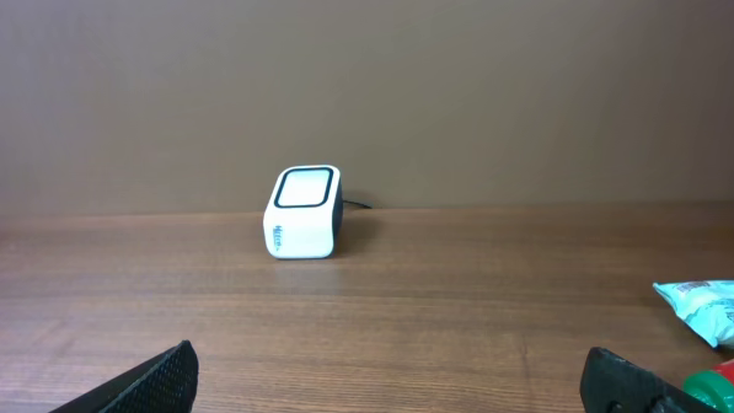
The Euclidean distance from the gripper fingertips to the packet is 34.9 centimeters.
